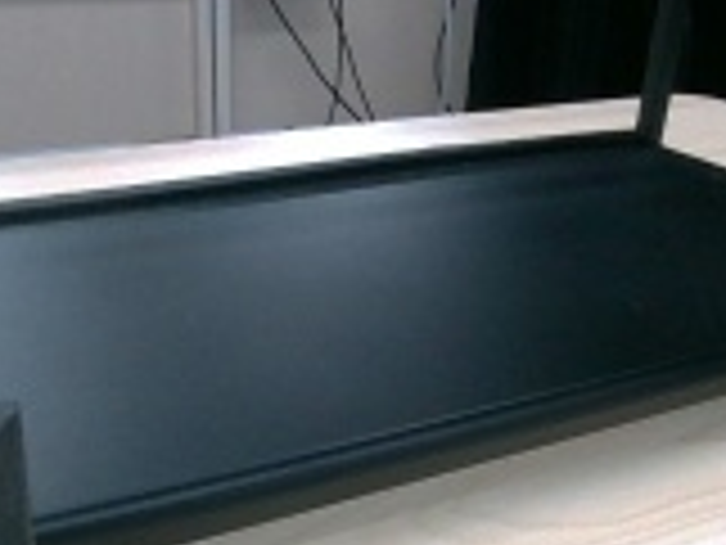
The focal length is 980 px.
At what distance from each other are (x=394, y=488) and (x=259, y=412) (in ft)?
0.138

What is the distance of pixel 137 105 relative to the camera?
5.264 feet

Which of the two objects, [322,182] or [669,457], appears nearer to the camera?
[669,457]

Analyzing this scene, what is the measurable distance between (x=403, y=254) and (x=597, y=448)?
0.429ft

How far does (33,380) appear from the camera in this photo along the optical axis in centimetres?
27.4

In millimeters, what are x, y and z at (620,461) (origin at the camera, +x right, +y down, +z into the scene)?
(72, 53, 273)

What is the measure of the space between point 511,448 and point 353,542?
59 mm

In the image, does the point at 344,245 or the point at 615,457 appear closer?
the point at 615,457

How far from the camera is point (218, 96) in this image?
1658 mm

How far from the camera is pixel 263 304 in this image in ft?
1.083

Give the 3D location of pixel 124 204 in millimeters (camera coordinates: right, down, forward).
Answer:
(-99, -27, 409)

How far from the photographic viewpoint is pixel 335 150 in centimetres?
53.7

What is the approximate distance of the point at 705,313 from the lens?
352mm

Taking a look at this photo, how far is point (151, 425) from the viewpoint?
0.836 ft

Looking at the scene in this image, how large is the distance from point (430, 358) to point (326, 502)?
0.230 feet

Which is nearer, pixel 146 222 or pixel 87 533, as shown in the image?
pixel 87 533

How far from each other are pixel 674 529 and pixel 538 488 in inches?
1.39

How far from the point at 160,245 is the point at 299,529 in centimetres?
17.3

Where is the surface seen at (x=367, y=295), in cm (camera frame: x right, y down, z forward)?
(0.1, 0.8, 34.5)

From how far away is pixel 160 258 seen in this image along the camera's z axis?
363 millimetres

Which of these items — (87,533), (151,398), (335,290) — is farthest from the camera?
(335,290)

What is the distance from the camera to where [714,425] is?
0.297 meters

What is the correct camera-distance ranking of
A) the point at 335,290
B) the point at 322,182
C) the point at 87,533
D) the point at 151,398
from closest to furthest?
the point at 87,533
the point at 151,398
the point at 335,290
the point at 322,182
